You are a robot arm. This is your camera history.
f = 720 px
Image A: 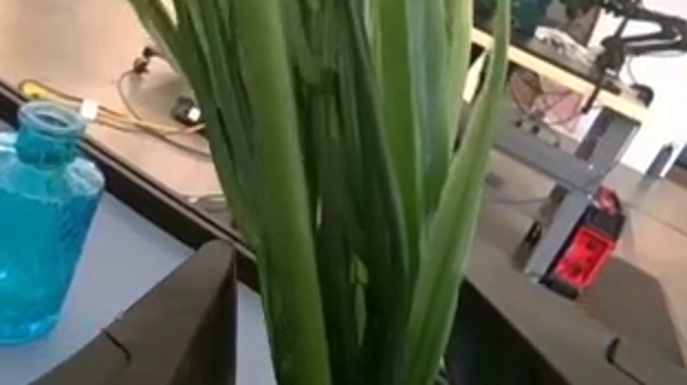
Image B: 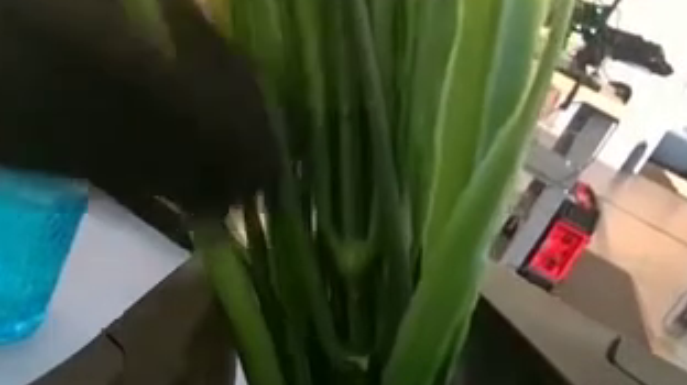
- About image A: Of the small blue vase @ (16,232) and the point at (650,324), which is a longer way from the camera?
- The point at (650,324).
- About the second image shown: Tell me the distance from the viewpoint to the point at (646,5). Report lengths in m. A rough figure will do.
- 3.9 m.
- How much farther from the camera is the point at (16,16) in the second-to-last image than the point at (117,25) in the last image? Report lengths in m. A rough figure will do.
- 3.0 m.
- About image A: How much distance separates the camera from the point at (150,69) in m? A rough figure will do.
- 3.3 m.
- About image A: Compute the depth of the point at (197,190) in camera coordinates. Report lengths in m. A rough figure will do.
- 2.5 m.
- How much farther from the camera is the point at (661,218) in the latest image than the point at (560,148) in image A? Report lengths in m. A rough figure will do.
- 0.7 m.
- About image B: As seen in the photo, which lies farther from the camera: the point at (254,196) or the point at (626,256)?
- The point at (626,256).
